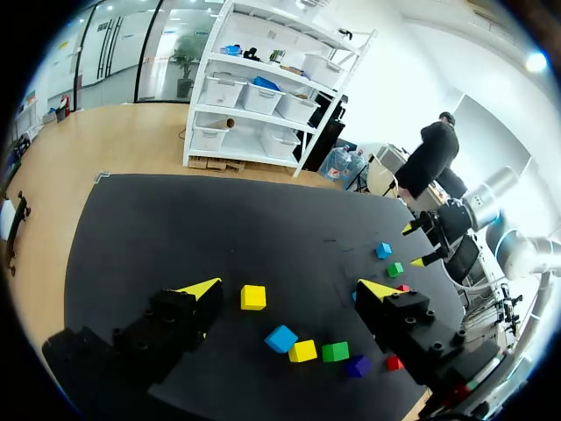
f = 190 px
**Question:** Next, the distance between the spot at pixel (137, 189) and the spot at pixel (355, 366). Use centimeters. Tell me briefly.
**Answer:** distance from the spot at pixel (137, 189) to the spot at pixel (355, 366) is roughly 51.0 cm

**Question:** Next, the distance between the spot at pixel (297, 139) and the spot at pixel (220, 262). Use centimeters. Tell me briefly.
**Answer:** distance from the spot at pixel (297, 139) to the spot at pixel (220, 262) is roughly 164.4 cm

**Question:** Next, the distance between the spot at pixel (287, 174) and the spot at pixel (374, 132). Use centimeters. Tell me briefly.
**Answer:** distance from the spot at pixel (287, 174) to the spot at pixel (374, 132) is roughly 175.4 cm

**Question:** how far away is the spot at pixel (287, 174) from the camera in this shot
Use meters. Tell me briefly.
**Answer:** Along the camera's viewing axis, the spot at pixel (287, 174) is 1.948 m out.

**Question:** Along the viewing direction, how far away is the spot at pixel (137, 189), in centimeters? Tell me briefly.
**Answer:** Relative to the camera, the spot at pixel (137, 189) sits at a depth of 27.9 cm.

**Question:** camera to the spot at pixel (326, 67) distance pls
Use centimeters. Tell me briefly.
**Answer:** The camera is separated from the spot at pixel (326, 67) by 109.3 cm.

